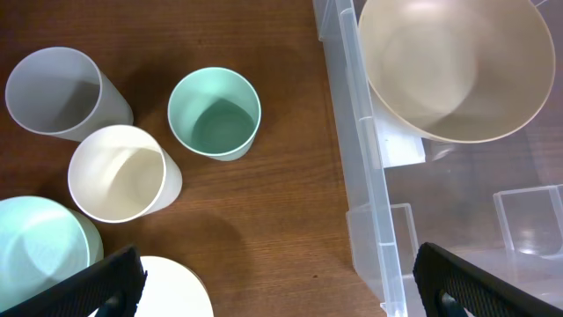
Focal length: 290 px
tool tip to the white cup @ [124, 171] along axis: 18 centimeters
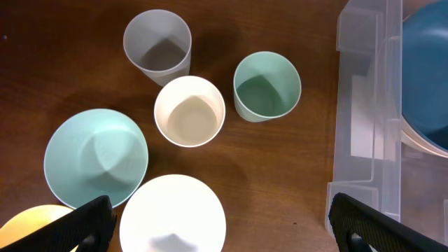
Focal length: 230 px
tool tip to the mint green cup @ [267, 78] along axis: 24 centimeters
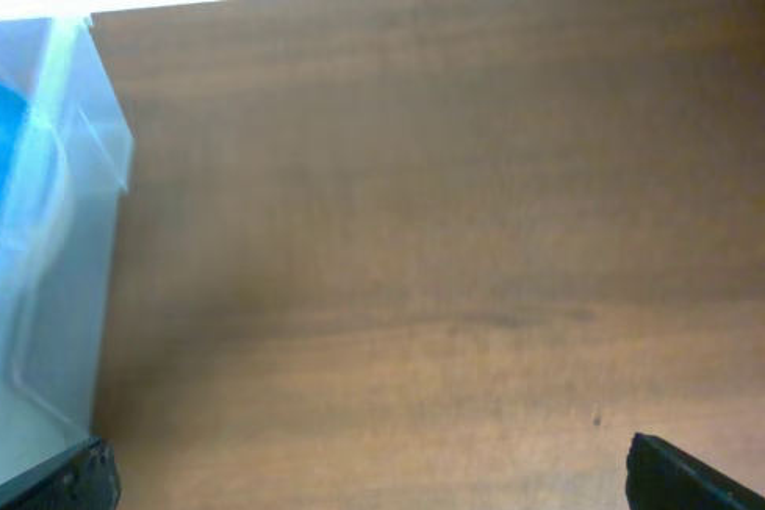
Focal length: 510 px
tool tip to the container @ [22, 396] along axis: 13 centimeters
